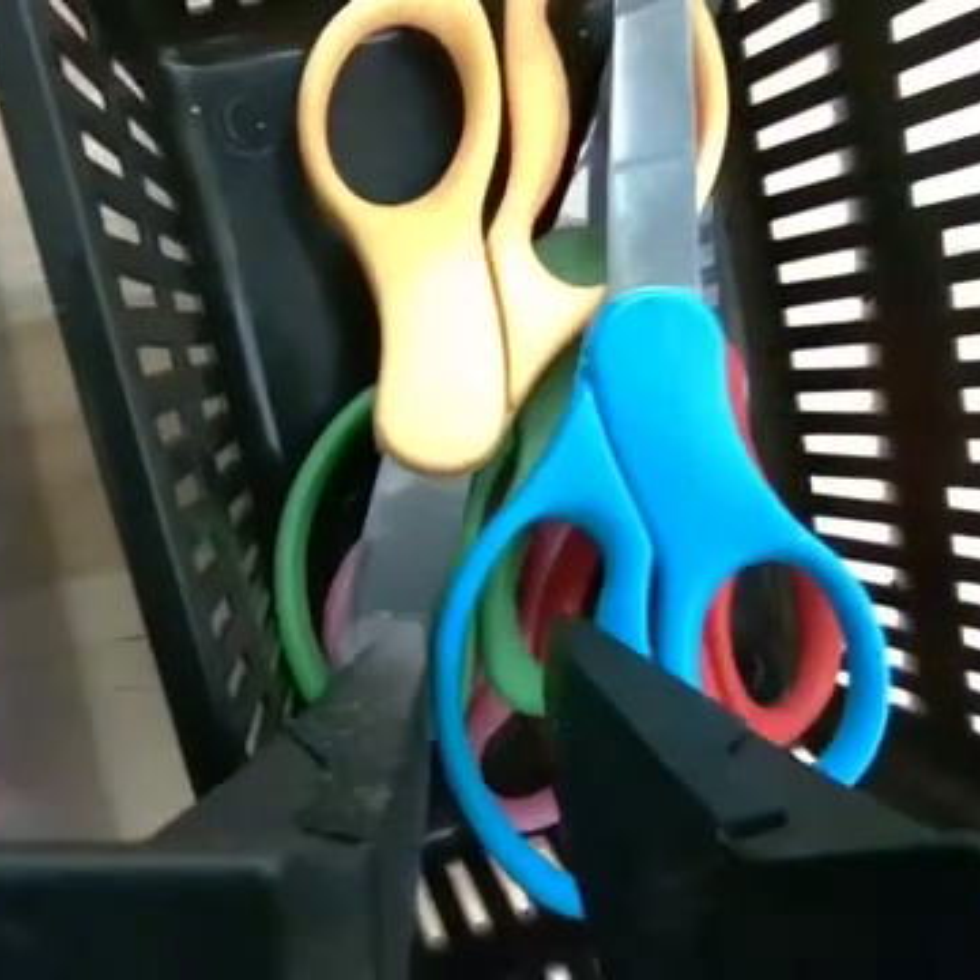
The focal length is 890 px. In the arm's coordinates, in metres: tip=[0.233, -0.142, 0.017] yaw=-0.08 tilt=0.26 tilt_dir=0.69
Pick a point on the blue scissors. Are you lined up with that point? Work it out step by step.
Blue scissors: at (671, 518)
Spot straight below the gripper: (469, 632)
Error right in the picture ≈ 0.023 m
Error up in the picture ≈ 0.016 m
Picture right, in the arm's axes = (cos(yaw), sin(yaw)) = (cos(-0.08), sin(-0.08)) = (0.997, -0.080)
Picture up, in the arm's axes = (-sin(yaw), cos(yaw)) = (0.080, 0.997)
Move = error right × picture right + error up × picture up = 0.023 × (0.997, -0.080) + 0.016 × (0.080, 0.997) = (0.024, 0.014) m
Goal = tip + move = (0.233, -0.142) + (0.024, 0.014) = (0.257, -0.128) m
Distance to move = √(0.024² + 0.014²) = 0.028 m
Lined up (within 0.02 m)? 0.028 ≥ 0.02, so no
